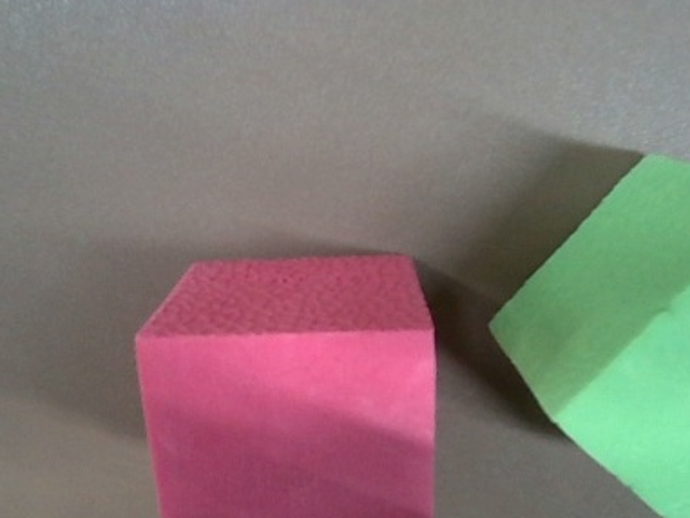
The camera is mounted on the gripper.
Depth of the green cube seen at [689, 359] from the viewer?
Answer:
Roughly 0.138 m.
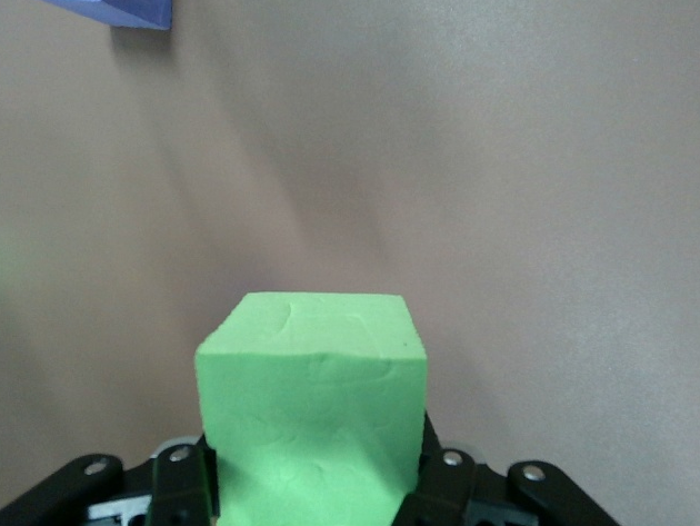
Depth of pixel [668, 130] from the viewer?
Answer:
Roughly 0.229 m.
